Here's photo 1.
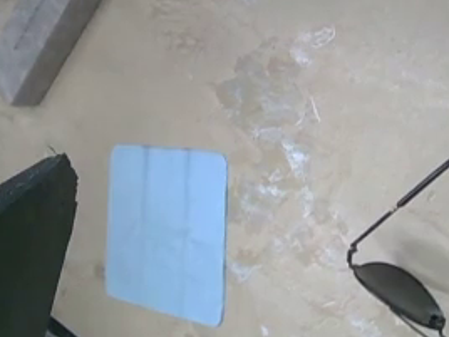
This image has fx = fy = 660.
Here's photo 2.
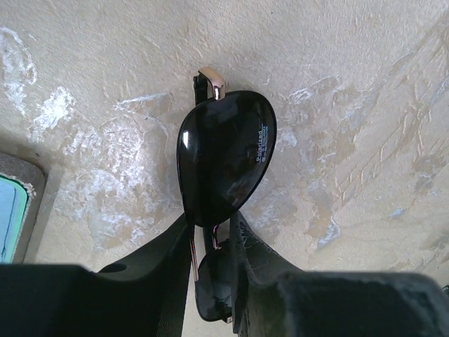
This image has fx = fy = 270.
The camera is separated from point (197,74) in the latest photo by 12.0cm.
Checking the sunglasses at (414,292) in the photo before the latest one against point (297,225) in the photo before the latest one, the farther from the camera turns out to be point (297,225) in the photo before the latest one.
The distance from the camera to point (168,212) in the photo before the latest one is 56.7cm.
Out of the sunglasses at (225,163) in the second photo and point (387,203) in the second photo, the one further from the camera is point (387,203) in the second photo.
